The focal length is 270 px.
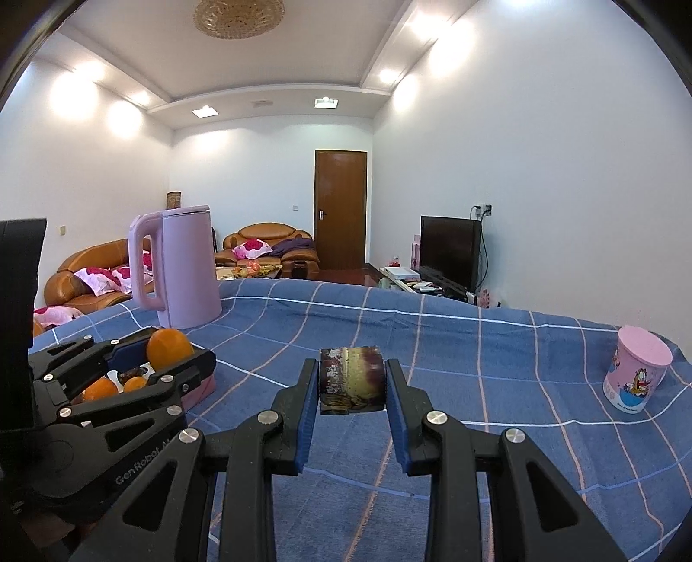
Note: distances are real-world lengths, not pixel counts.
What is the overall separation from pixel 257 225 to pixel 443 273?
306.9 centimetres

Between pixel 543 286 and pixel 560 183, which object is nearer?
pixel 560 183

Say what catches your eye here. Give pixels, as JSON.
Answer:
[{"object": "pink cartoon cup", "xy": [636, 374]}]

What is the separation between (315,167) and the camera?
4.013 metres

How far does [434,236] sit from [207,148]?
4.020 meters

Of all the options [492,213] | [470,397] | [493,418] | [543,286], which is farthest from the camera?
[492,213]

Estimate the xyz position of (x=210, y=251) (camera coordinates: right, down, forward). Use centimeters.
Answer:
(-25.7, -8.5, 44.3)

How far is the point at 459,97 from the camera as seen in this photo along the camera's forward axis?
1496 millimetres

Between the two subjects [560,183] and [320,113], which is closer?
[560,183]

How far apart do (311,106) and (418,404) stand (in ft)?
15.016

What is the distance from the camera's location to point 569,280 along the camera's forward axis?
887mm

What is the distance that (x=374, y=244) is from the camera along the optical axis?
4.285 meters

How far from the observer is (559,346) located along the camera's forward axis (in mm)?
288

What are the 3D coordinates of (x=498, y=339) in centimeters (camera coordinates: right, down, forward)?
(20.7, 5.9, 32.6)

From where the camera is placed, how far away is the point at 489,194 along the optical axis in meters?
1.427

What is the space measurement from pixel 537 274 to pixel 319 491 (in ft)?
4.548

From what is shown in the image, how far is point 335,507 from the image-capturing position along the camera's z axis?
142 millimetres

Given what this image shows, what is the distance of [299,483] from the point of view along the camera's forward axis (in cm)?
16.2
